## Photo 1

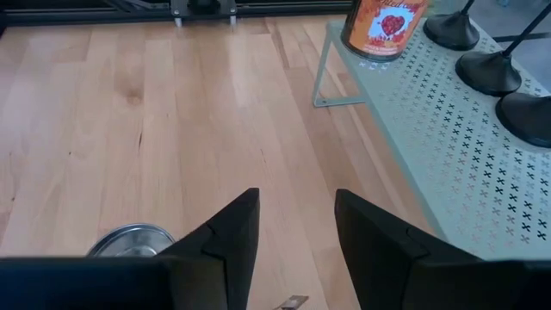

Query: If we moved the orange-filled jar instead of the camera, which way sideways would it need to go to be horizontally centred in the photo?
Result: left
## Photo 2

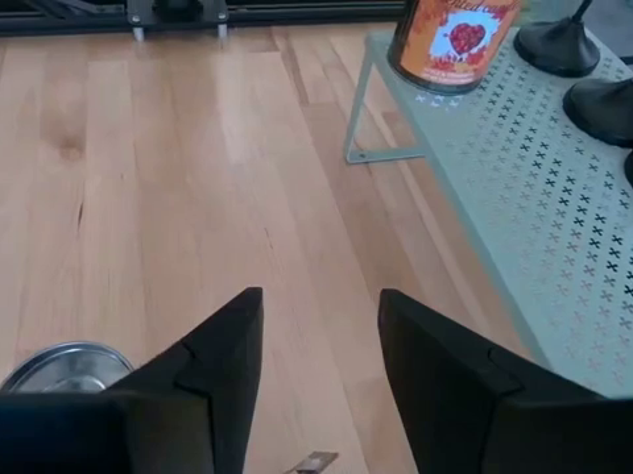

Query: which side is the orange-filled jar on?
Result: right
